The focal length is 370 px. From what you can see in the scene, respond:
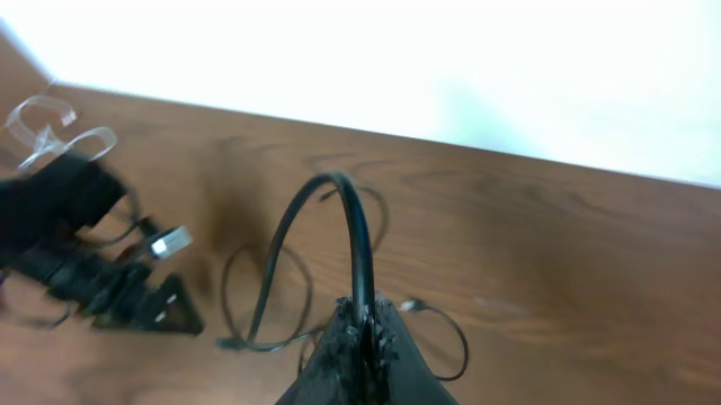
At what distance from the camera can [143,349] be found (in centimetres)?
56.5

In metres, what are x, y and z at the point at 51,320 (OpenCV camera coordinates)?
(-0.505, 0.198, 0.598)

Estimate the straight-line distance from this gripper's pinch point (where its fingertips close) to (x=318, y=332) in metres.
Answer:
0.503

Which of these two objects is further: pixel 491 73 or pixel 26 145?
pixel 26 145

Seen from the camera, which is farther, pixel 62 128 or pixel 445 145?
pixel 62 128

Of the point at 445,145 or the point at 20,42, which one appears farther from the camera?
the point at 20,42

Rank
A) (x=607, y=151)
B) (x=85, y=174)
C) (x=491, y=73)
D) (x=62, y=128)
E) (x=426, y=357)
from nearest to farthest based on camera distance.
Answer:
(x=85, y=174) < (x=426, y=357) < (x=491, y=73) < (x=607, y=151) < (x=62, y=128)

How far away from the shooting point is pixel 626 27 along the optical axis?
1.546ft

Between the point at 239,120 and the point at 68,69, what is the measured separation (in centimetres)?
44.8

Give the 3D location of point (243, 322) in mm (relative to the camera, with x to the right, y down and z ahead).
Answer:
(-180, 194, 579)

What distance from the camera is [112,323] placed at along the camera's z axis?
369mm

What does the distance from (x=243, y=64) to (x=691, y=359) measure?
86.6cm

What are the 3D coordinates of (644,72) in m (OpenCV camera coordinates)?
(0.410, -0.183, 0.516)

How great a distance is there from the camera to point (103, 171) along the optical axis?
0.388 meters

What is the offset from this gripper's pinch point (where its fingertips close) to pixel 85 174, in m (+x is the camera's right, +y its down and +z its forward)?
(-0.279, -0.061, 0.277)

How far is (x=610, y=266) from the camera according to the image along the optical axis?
1.942 feet

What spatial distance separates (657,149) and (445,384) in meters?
0.534

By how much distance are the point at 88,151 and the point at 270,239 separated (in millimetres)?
484

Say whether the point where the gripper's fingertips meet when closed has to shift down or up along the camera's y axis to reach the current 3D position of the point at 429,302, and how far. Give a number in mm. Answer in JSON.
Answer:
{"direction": "down", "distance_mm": 126}

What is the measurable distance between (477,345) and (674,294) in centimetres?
32.3

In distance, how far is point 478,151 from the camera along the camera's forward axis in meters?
0.726

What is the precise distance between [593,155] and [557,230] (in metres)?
0.166

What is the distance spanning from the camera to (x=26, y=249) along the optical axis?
328 mm

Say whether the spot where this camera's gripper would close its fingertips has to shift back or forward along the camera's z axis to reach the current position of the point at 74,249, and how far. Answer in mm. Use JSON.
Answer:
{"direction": "forward", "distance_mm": 268}

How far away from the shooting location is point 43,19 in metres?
0.736

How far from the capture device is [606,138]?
0.630 m

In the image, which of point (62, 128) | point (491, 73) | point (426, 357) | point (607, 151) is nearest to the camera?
point (426, 357)
